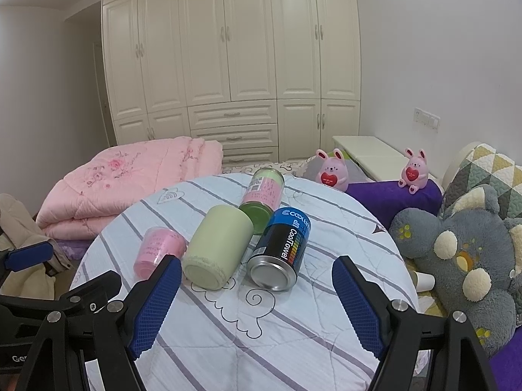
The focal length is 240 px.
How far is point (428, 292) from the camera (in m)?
0.57
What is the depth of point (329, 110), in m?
1.98
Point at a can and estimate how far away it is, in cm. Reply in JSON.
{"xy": [281, 255], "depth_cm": 26.8}
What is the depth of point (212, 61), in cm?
175.2
